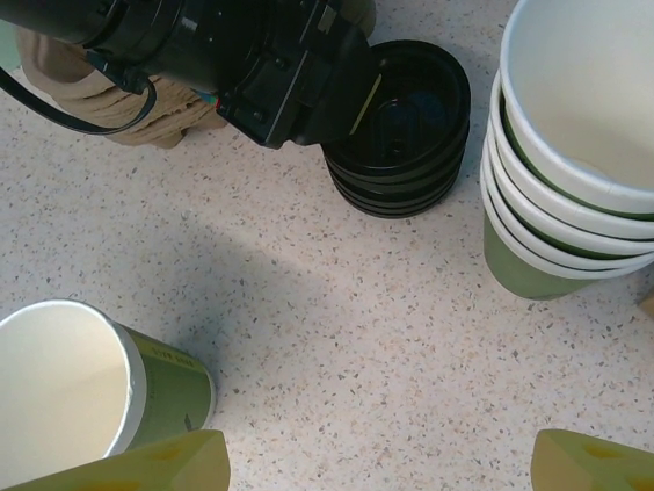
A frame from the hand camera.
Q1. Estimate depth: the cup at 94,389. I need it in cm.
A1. 26.8 centimeters

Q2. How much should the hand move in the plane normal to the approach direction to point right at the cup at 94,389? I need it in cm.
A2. 16.8 centimeters to the left / 10.3 centimeters down

